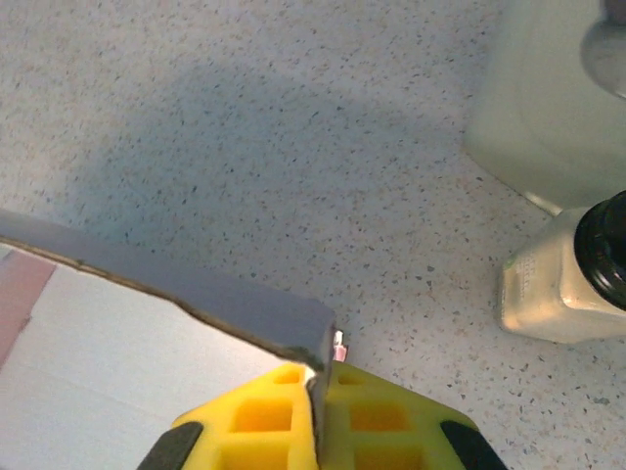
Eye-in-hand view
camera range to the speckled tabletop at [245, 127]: 11.3 inches
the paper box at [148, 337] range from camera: 9.3 inches
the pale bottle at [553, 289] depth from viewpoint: 5.8 inches
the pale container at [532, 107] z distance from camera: 7.2 inches
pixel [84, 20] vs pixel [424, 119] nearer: Pixel [424, 119]
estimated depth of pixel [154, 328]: 9.3 inches
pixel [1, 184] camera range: 11.8 inches
